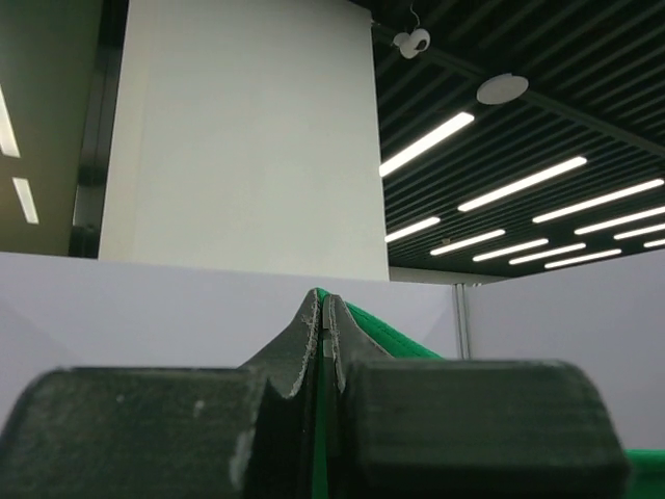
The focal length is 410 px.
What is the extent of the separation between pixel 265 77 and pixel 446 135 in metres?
1.58

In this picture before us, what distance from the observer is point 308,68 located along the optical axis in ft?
4.42

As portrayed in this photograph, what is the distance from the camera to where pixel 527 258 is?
5.25 meters

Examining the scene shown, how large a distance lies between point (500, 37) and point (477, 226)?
2.67 meters

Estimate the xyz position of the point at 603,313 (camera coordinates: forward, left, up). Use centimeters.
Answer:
(94.6, -63.2, -14.4)

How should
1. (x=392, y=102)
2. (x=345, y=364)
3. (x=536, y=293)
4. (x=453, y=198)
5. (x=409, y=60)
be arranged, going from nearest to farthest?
(x=345, y=364)
(x=536, y=293)
(x=409, y=60)
(x=392, y=102)
(x=453, y=198)

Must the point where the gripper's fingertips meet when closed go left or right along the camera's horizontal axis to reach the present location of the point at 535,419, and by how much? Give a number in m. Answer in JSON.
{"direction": "right", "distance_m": 0.019}

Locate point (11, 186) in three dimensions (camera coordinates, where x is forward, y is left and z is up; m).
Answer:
(0.990, 0.790, 0.160)

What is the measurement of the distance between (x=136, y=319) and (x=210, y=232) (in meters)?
0.30

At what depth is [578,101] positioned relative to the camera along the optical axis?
7.661ft

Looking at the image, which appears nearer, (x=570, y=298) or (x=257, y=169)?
(x=570, y=298)

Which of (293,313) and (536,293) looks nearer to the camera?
(293,313)

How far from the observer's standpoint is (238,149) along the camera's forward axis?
1.14 metres

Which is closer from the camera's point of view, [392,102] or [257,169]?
[257,169]

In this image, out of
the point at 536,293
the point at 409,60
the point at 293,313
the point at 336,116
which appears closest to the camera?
the point at 293,313

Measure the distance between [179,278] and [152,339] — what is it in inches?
5.36

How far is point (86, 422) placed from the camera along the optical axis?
31 millimetres

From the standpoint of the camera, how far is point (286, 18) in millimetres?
1349

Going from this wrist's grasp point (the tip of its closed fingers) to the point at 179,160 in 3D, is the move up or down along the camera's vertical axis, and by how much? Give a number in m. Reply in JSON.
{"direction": "up", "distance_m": 0.252}

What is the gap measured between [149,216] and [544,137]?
8.672ft

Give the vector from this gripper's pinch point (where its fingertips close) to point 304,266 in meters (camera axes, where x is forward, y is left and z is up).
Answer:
(1.009, 0.078, -0.024)

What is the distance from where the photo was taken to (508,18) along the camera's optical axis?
69.96 inches

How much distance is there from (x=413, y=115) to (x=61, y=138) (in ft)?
6.40

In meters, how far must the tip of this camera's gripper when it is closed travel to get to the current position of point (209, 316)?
0.79

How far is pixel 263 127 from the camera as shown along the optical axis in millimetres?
1199

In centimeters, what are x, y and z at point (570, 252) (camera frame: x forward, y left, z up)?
(510.4, -299.4, -0.4)

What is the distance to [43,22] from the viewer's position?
1.01 m
